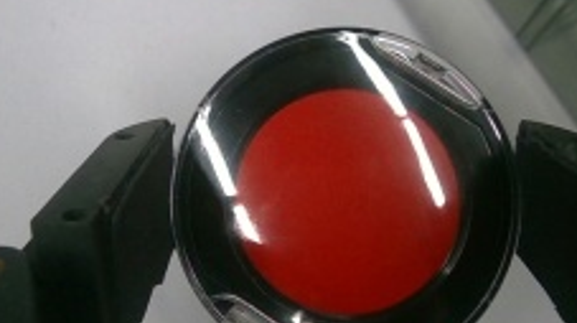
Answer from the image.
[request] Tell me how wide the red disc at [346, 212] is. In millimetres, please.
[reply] roughly 34 mm
